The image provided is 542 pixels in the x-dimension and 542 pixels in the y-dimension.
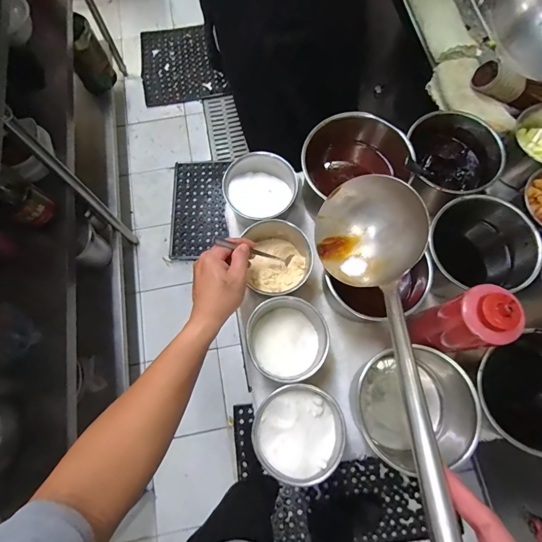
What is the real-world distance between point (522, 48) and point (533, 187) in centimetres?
39.3

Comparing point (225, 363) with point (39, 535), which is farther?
point (225, 363)

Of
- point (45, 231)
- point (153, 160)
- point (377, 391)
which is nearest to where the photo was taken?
point (377, 391)

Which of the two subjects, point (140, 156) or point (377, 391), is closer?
point (377, 391)

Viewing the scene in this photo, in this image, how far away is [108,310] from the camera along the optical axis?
3.468ft

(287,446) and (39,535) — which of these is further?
(287,446)

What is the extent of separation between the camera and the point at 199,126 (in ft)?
4.729

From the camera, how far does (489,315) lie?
0.335 m

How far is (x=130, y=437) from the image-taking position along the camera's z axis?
340 millimetres

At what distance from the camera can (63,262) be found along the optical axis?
0.872 metres

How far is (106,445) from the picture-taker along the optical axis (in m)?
0.332

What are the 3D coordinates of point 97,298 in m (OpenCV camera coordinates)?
(-0.554, 0.087, 1.031)

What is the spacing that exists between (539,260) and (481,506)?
347 mm

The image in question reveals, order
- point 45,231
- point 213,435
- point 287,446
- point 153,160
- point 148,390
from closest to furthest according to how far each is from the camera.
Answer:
point 148,390 < point 287,446 < point 45,231 < point 213,435 < point 153,160

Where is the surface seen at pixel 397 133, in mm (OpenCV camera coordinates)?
(188, -204, 479)

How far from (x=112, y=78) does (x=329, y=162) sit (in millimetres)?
1167

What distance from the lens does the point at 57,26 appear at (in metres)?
1.025

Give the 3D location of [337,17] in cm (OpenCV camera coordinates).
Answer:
(12.9, -49.2, 62.8)

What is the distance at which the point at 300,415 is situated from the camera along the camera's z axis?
44.5 cm

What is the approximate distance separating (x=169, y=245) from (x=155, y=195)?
0.221m

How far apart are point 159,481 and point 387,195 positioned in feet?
3.898

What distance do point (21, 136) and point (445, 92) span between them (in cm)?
85.3

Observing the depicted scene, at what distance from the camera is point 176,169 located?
1385 millimetres
